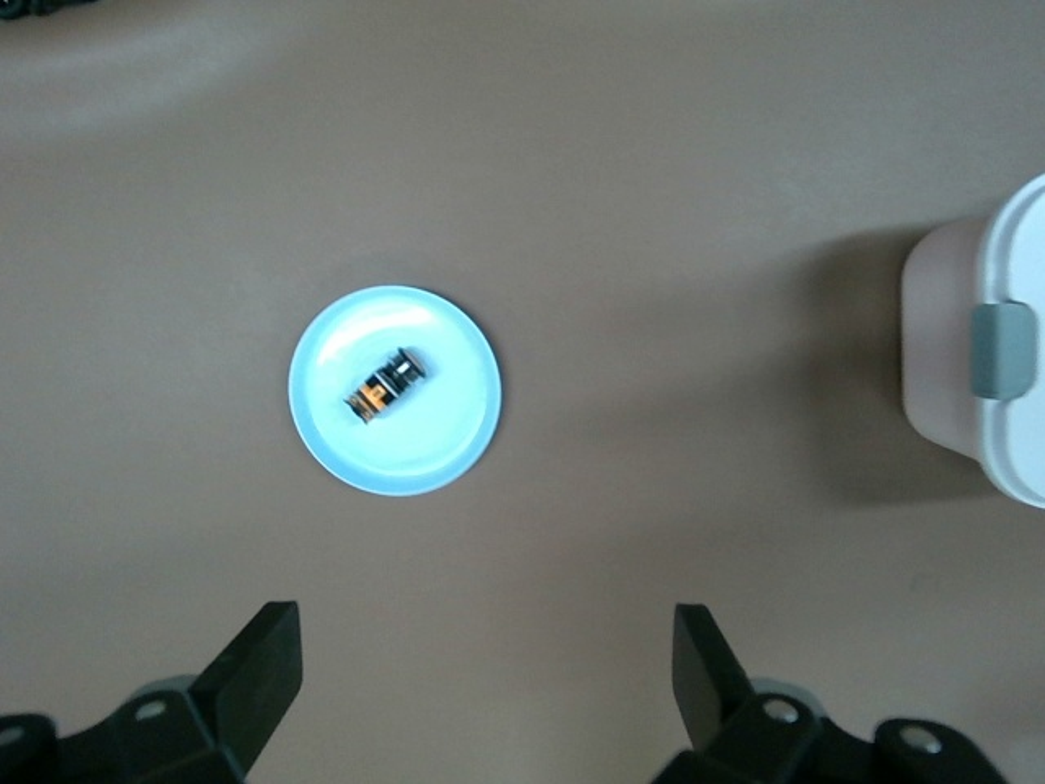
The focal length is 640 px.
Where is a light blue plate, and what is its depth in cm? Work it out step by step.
Location: (430, 436)
Endpoints: (289, 391), (500, 391)
Size in pixels = 500 - 289 = 211 px
True size: about 18.5 cm
Depth = focal length * true size / size in pixels = 640 * 18.5 / 211 = 56.1 cm
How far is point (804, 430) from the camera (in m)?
0.587
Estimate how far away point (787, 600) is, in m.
0.611
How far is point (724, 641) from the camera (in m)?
0.131
